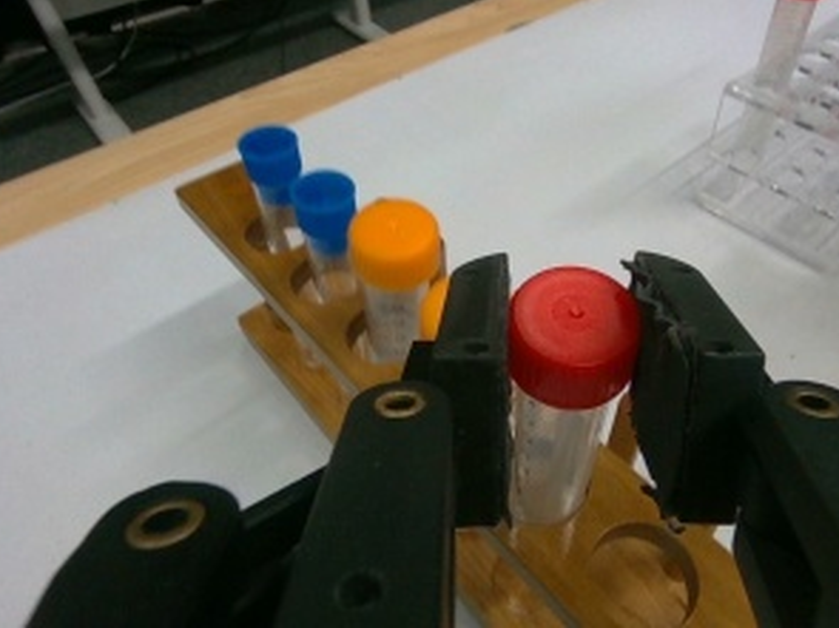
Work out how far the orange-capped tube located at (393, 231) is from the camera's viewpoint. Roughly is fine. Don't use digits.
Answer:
Six inches
